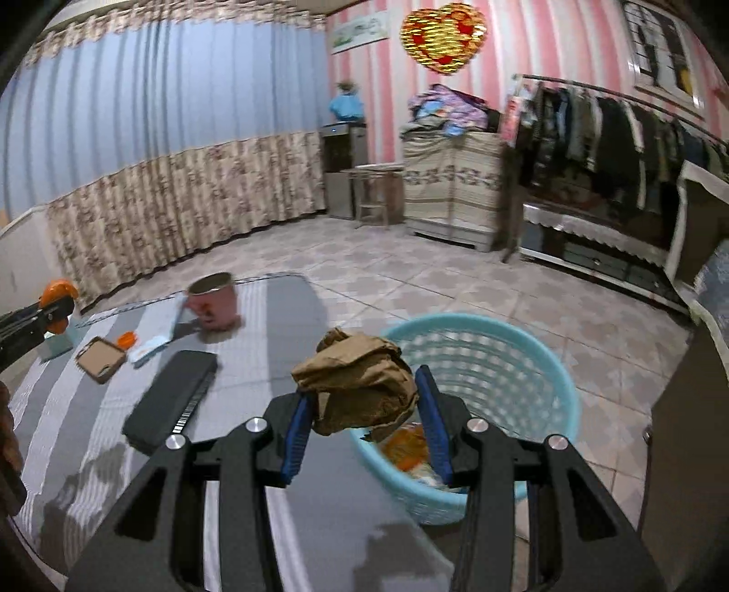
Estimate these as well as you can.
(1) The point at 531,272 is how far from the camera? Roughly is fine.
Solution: 5 ft
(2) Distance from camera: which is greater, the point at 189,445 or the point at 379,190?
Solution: the point at 379,190
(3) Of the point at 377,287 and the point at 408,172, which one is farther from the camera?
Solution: the point at 408,172
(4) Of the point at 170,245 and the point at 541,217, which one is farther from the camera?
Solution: the point at 170,245
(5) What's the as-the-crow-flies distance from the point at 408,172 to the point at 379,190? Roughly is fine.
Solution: 2 ft
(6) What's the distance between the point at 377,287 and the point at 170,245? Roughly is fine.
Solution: 6 ft
